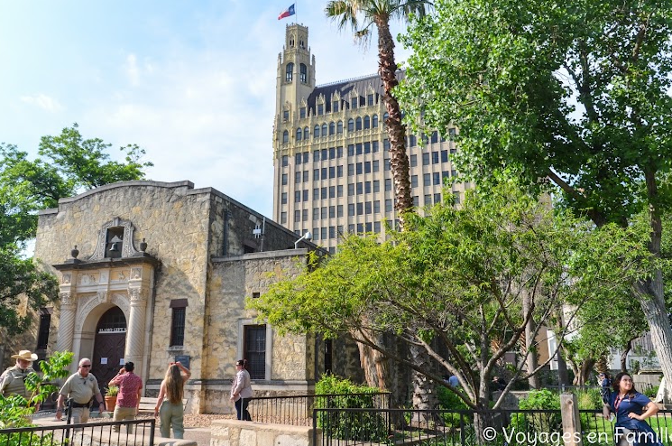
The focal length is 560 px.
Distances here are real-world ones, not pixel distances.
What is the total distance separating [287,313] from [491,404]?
9155 millimetres

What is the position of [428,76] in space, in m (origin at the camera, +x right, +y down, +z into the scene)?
(2.46, -3.88, 14.92)

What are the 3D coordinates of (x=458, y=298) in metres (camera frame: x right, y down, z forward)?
(2.29, 1.41, 10.60)

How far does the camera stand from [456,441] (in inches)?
424

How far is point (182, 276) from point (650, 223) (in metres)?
14.3

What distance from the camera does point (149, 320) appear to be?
19.4 m

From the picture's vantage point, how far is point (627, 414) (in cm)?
816

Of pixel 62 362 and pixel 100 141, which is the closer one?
pixel 62 362

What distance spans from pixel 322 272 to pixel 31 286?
45.5 feet

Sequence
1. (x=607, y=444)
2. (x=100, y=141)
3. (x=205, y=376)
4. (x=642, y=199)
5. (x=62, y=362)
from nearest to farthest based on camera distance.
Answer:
(x=62, y=362) → (x=607, y=444) → (x=642, y=199) → (x=205, y=376) → (x=100, y=141)

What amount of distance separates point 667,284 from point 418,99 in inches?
660

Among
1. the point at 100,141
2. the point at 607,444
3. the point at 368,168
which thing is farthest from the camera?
the point at 368,168

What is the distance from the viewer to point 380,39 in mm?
17544

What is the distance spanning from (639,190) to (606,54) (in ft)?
11.4

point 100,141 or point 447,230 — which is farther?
point 100,141

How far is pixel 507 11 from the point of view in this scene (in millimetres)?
13317

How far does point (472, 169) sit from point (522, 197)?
4947 millimetres

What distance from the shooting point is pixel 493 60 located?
1317cm

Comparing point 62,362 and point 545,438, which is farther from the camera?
point 545,438

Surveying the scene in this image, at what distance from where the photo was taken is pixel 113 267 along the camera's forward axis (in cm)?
2005

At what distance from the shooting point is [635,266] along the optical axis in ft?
37.5

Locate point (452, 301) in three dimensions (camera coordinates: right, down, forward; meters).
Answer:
(2.19, 1.49, 10.71)

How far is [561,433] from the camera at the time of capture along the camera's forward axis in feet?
36.9
